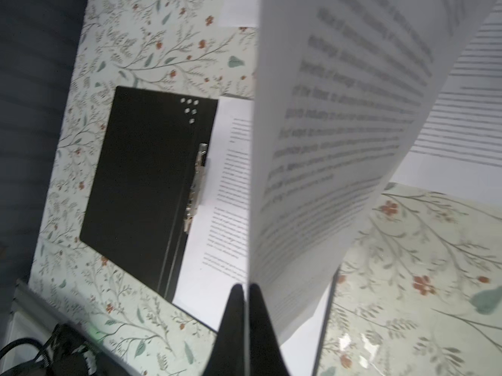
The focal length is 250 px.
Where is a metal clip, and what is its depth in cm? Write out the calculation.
Position in the image: (195, 188)
Edge pixels: (186, 232), (204, 143)
Span in pixels = sqrt((204 - 186)**2 + (232 - 143)**2) = 91 px
Physical span ~ 13.4 cm
Depth = focal length * physical span / span in pixels = 250 * 13.4 / 91 = 36.8 cm
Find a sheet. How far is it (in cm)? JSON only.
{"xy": [495, 151], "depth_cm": 24.6}
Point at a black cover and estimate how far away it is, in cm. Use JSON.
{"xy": [132, 228], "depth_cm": 45.4}
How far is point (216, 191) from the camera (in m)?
0.386
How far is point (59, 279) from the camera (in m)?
0.533
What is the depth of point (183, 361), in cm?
37.2
